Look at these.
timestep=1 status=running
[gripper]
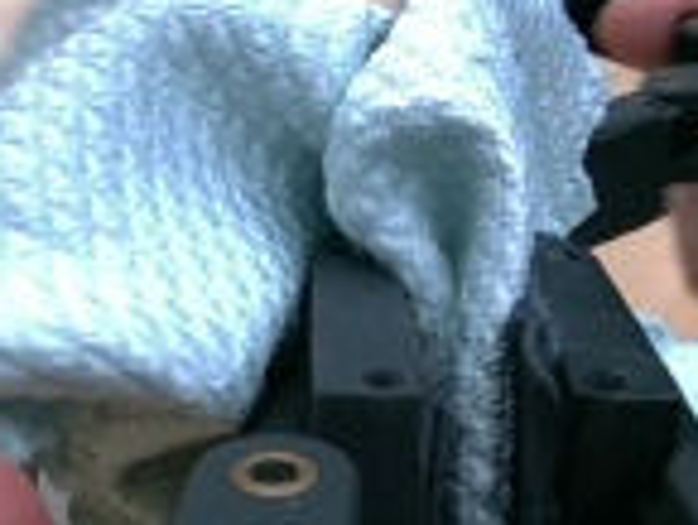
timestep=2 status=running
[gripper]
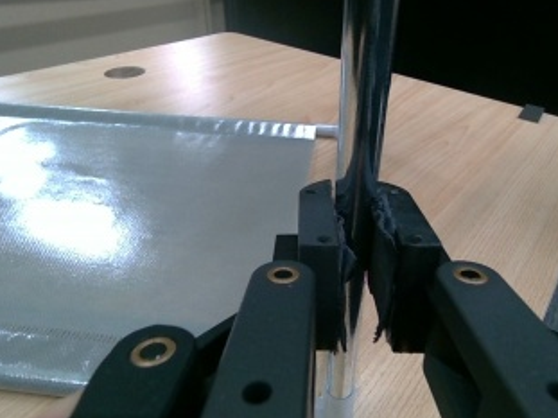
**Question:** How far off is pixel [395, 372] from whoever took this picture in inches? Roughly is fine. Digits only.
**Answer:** 7

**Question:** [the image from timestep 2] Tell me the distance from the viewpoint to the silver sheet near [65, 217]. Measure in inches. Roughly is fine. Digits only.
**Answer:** 11

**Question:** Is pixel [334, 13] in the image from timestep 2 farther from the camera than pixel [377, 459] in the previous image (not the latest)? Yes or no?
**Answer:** Yes

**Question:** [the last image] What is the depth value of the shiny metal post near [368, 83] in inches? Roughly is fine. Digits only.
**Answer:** 3

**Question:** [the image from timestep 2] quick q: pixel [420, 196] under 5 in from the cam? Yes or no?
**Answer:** No

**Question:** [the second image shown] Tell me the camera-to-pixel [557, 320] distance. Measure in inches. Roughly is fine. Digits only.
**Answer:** 38

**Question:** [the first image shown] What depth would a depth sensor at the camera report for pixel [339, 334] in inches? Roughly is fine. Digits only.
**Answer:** 3

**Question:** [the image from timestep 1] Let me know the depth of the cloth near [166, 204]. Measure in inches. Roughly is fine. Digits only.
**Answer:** 4

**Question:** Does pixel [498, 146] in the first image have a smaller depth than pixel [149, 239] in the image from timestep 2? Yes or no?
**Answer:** Yes

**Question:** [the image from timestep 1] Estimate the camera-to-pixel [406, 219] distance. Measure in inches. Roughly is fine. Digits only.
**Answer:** 4

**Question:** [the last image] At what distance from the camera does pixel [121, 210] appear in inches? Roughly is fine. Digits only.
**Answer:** 11

